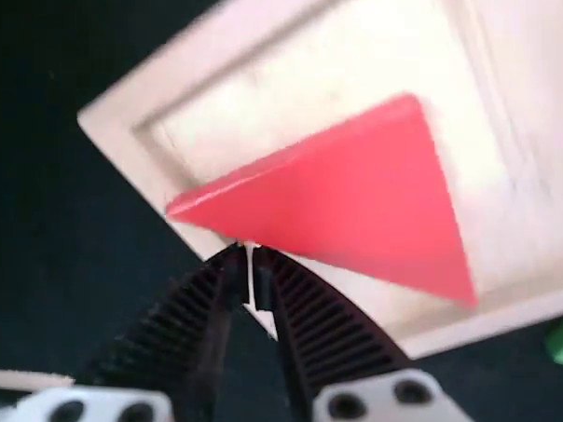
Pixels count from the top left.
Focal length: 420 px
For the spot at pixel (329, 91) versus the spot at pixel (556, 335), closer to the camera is the spot at pixel (329, 91).
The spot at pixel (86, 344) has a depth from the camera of 6.8 inches.
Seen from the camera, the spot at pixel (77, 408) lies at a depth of 2.9 inches.
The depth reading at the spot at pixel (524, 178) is 4.5 inches.
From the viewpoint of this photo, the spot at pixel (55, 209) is 5.3 inches away.
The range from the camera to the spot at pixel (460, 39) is 3.8 inches.
